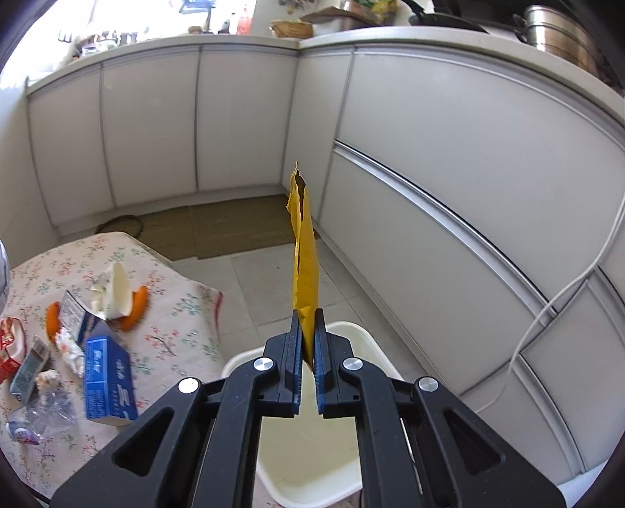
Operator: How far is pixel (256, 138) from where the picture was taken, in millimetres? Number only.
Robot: 936
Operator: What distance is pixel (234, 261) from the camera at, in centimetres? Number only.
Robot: 80.8
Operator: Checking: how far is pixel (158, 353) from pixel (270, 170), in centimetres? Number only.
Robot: 97.4
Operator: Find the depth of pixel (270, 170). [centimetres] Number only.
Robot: 107.3
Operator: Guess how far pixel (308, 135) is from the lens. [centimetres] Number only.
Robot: 82.6
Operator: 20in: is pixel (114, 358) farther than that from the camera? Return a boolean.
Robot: False
